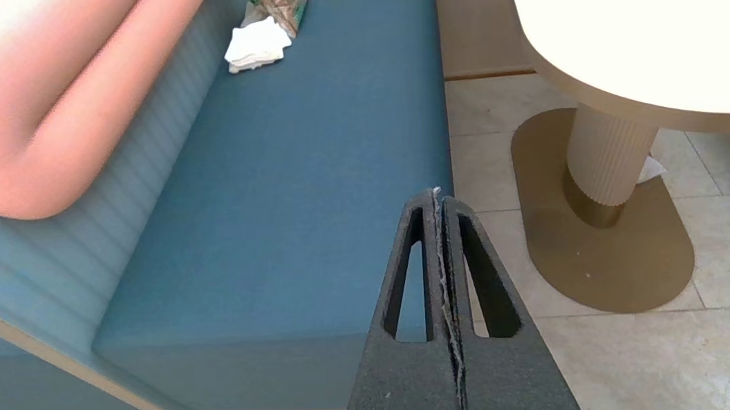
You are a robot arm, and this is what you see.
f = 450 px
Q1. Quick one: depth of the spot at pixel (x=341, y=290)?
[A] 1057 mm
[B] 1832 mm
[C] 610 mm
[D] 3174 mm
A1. C

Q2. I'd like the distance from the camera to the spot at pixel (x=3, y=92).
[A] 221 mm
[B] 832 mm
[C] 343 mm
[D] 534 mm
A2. D

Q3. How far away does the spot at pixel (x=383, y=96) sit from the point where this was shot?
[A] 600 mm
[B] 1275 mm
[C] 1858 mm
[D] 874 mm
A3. D

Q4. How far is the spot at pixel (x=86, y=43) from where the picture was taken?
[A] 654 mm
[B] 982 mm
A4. A

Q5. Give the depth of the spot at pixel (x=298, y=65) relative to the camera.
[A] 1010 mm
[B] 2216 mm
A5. A

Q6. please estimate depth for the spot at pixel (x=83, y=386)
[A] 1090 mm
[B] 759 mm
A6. B

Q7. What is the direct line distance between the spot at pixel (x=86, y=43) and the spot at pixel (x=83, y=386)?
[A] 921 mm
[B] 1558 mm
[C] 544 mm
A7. C

